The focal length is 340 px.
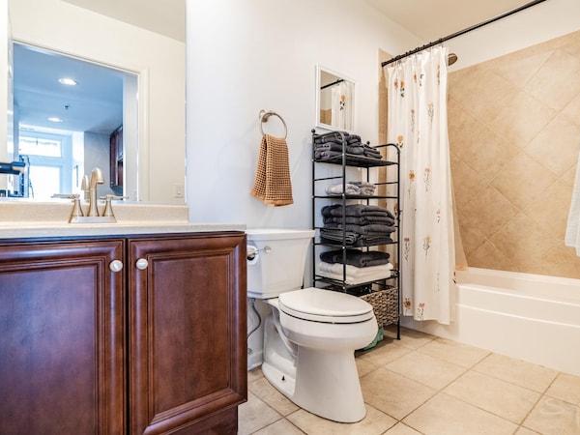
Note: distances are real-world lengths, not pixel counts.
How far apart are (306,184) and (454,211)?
1288mm

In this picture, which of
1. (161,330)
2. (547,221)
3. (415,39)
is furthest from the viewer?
(415,39)

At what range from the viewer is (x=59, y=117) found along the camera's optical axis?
1.44m

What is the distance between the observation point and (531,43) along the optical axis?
8.79 ft

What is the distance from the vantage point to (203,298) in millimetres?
1201

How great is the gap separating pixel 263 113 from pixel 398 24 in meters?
1.74

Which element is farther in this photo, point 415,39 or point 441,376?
point 415,39

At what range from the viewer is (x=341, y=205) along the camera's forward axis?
2212 millimetres

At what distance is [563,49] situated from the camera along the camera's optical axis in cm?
252

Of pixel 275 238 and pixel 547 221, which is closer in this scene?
pixel 275 238

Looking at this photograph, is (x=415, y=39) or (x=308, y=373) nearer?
(x=308, y=373)

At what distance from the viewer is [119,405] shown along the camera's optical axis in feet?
3.36

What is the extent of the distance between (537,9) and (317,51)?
1.85 m

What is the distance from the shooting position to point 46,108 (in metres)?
1.41

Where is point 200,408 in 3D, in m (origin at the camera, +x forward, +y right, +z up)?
(1.19, -0.31, -0.67)

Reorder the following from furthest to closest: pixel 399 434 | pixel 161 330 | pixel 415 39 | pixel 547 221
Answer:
pixel 415 39 > pixel 547 221 > pixel 399 434 > pixel 161 330

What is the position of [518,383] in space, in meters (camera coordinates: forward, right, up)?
(1.74, 1.19, -0.87)

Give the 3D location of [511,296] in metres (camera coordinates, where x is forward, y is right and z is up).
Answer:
(2.06, 1.37, -0.49)

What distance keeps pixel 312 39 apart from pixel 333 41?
198 mm

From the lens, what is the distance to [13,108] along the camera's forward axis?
4.44 ft

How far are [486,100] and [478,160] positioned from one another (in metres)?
0.53

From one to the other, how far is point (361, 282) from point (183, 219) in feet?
3.76

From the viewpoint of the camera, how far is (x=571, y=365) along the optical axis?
1.83 metres
